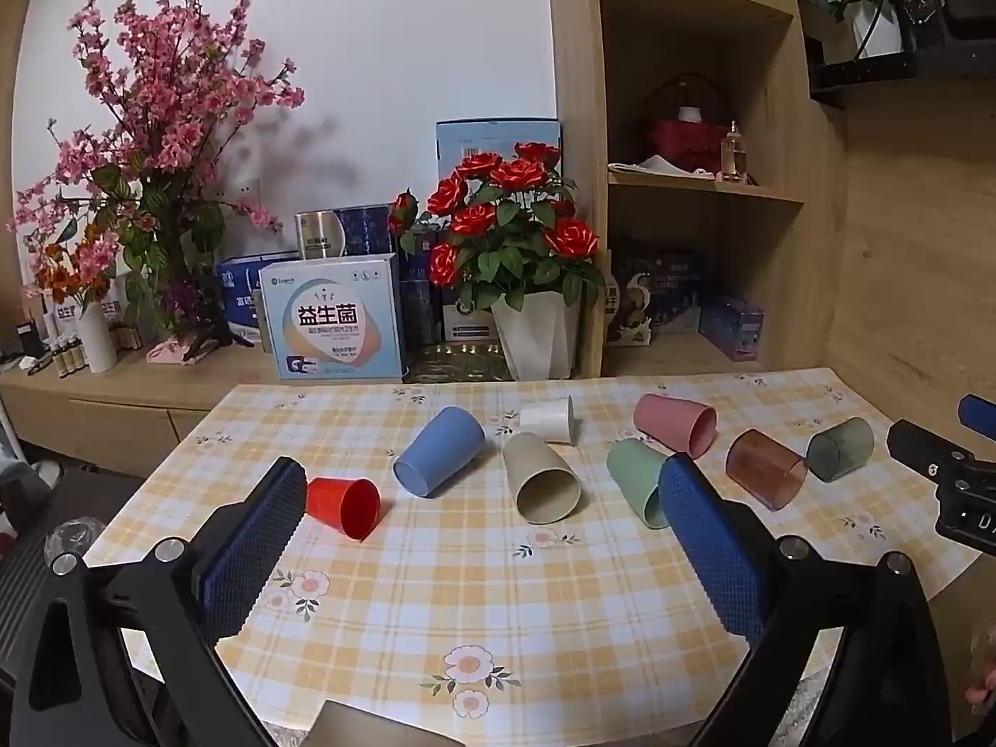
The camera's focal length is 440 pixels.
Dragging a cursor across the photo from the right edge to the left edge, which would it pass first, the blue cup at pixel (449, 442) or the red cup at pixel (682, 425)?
the red cup
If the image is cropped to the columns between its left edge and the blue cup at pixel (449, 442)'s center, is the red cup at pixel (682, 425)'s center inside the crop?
no
